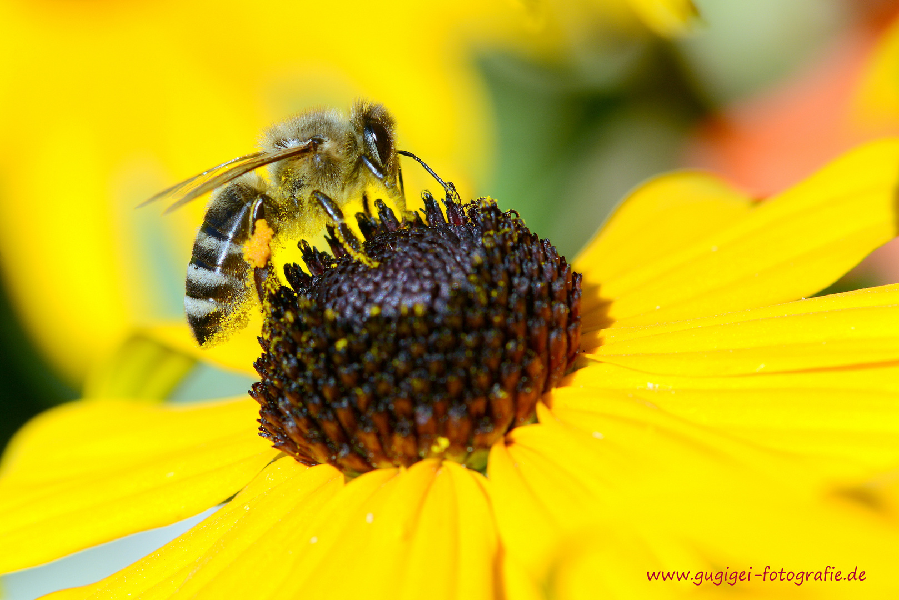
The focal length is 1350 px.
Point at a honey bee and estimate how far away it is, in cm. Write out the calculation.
Location: (280, 203)
Endpoints: (184, 294), (384, 107)
Size in pixels = √((384 - 184)² + (294 - 107)²) = 274 px
Actual size ≈ 1.4 cm
Distance = focal length · actual size / size in pixels = 1350 · 1.4 / 274 = 6.9 cm
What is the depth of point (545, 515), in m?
0.052
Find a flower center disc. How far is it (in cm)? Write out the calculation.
Location: (414, 338)
Endpoints: (261, 403), (576, 274)
Size in pixels = √((576 - 261)² + (403 - 274)²) = 340 px
Actual size ≈ 1.5 cm
Distance = focal length · actual size / size in pixels = 1350 · 1.5 / 340 = 6.0 cm
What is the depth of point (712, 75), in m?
0.096
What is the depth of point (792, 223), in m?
0.066
